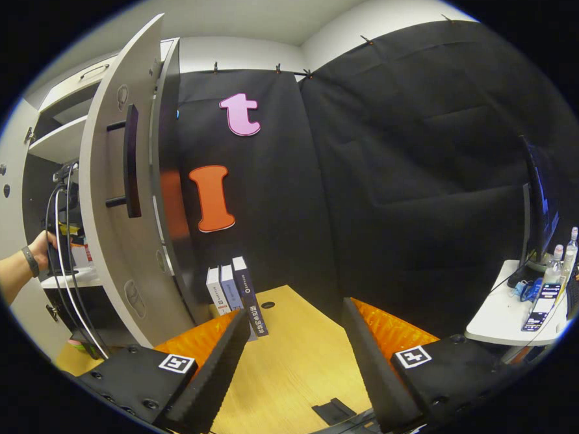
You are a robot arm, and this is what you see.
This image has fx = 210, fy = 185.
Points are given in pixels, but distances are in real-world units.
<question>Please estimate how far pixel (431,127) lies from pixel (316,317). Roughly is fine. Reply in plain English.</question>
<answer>approx 91 centimetres</answer>
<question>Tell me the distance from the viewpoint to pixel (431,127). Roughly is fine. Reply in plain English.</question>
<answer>Maybe 57 centimetres.</answer>
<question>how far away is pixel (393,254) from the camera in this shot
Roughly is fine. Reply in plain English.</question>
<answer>Estimated at 79 centimetres.</answer>
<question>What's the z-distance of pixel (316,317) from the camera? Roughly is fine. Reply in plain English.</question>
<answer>Depth: 66 centimetres.</answer>
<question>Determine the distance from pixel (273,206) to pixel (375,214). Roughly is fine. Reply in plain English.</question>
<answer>Just about 46 centimetres.</answer>
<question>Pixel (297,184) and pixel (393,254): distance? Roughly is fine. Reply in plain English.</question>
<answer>Close to 57 centimetres.</answer>
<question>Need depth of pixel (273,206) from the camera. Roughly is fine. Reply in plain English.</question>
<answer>Estimated at 93 centimetres.</answer>
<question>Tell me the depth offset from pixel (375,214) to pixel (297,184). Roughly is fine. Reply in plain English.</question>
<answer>Roughly 14 centimetres.</answer>
